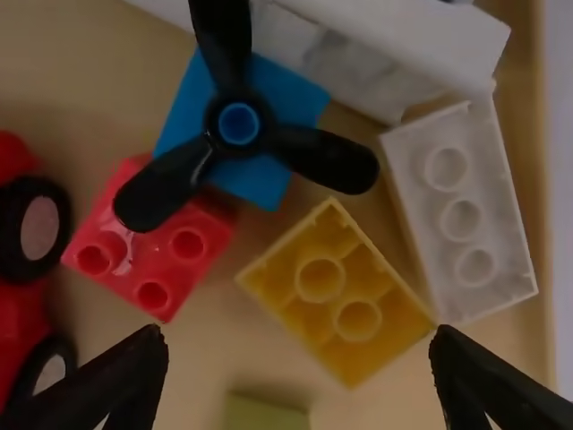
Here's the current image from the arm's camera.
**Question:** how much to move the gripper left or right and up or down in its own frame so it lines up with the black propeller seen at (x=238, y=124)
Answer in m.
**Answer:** Move the gripper 0.013 m to the left and 0.057 m up.

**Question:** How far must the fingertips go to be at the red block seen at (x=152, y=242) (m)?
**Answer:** Looks like 0.047 m.

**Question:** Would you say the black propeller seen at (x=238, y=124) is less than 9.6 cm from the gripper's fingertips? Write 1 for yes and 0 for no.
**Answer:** 1

